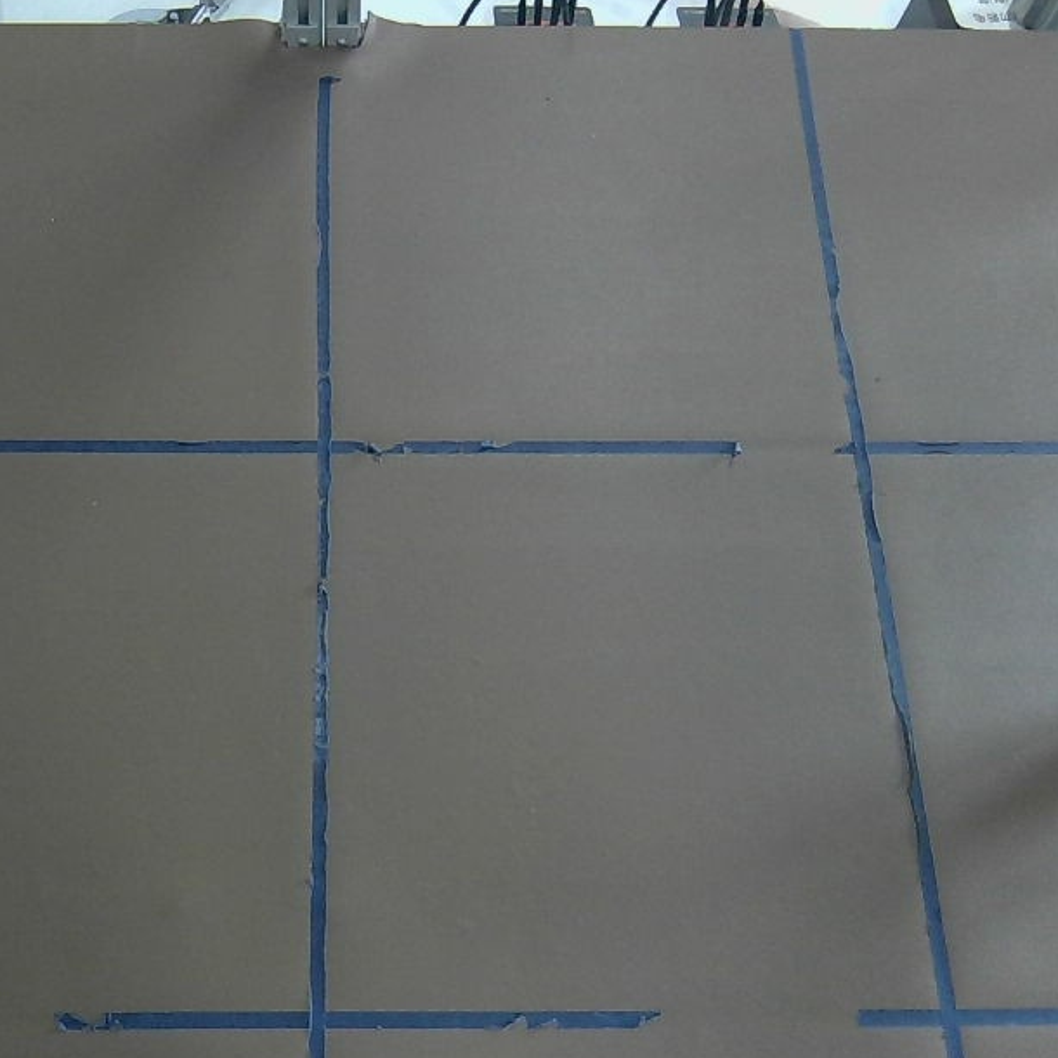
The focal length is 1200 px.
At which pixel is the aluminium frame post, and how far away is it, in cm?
(321, 7), 99.0 cm
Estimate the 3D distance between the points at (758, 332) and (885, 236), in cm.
14.4
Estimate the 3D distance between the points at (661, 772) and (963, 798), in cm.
20.3
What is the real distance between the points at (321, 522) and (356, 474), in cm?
4.6
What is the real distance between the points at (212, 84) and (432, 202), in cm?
22.0
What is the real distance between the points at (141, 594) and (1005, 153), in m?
0.79
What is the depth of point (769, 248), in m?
0.97
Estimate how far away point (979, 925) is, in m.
0.78
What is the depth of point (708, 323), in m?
0.94
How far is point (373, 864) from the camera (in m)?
0.79
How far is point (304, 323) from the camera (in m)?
0.93
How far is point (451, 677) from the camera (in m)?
0.83
